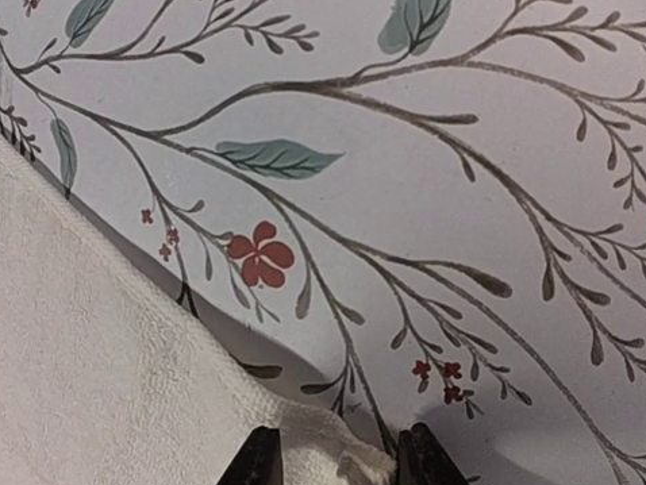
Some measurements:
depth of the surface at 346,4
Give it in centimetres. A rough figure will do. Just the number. 9
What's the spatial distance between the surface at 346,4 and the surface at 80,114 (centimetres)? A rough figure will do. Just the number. 8
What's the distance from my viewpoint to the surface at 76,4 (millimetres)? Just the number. 116
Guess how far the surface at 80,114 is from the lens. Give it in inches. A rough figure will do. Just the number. 5
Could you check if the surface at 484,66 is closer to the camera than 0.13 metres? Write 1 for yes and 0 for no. 1
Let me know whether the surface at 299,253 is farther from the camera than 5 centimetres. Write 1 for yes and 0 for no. 1
